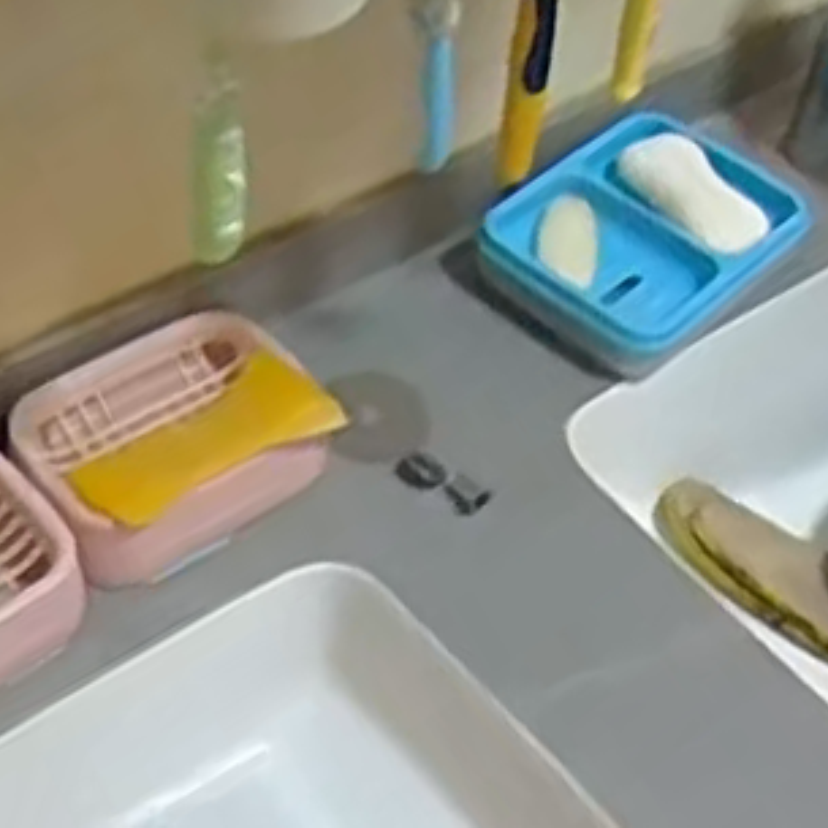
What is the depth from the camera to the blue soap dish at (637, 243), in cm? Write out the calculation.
Opposite edges: (539, 323), (724, 143)
Physical size across the view ≈ 13.1 cm
Size in the image = sqrt((724 - 539)^2 + (323 - 143)^2) = 258 px
Focal length ≈ 1550 px
Distance = focal length * physical size / size in the image = 1550 * 13.1 / 258 = 78.7 cm
